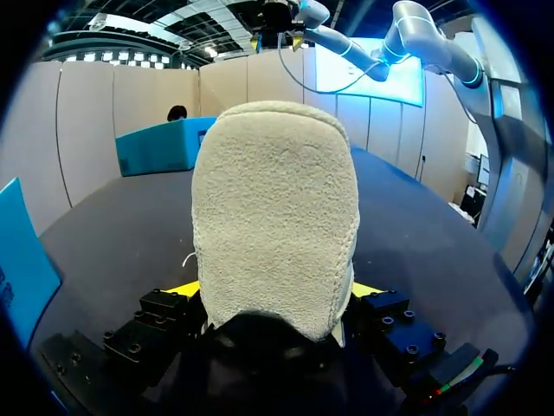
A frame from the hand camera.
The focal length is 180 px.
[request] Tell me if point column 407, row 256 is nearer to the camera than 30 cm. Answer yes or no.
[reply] Yes.
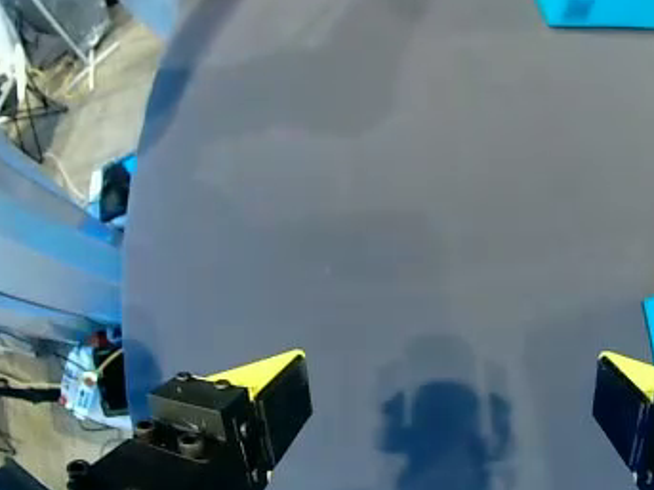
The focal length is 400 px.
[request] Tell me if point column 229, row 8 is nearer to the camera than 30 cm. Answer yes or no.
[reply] No.
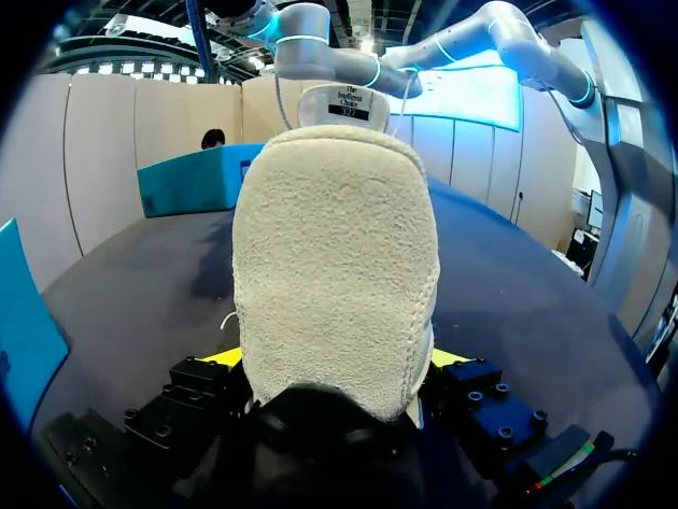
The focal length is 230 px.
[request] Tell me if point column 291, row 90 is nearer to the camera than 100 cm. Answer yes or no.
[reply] No.
